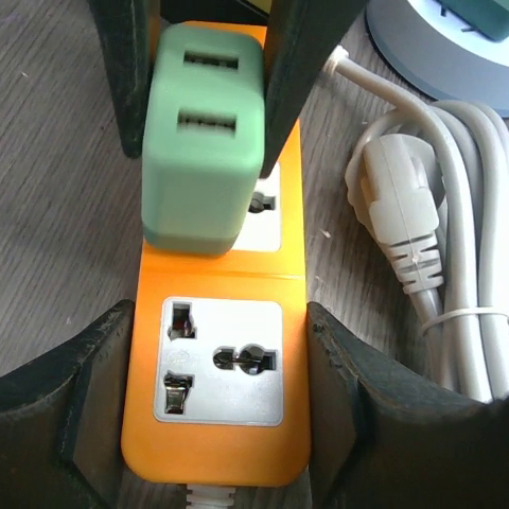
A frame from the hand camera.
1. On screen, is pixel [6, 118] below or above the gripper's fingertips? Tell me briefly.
In the picture, pixel [6, 118] is above the gripper's fingertips.
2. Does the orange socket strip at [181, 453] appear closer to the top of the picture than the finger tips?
No.
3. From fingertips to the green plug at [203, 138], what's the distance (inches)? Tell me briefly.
Distance is 2.7 inches.
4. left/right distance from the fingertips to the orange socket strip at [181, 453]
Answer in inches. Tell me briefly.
From here, 0.3 inches left.
